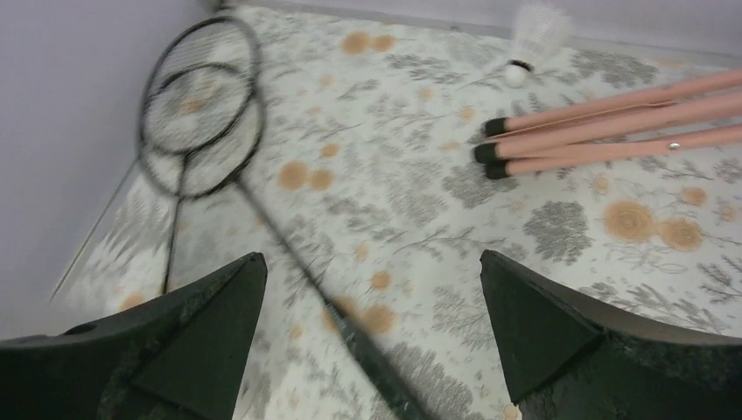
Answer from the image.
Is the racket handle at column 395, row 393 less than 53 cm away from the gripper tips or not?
yes
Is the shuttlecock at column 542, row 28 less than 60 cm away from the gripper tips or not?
yes
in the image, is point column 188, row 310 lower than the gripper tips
yes
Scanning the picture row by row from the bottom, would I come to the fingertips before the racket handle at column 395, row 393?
no
